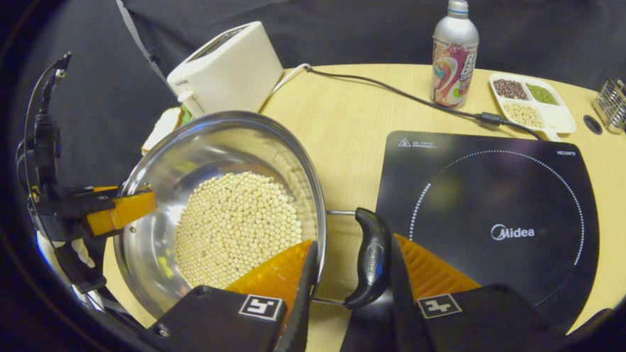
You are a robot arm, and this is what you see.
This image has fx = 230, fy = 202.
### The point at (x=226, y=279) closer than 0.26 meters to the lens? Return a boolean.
true

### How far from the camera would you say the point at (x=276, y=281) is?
0.102 meters

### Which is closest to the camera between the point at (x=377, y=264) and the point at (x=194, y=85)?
the point at (x=377, y=264)

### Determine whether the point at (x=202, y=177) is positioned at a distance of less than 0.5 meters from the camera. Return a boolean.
true

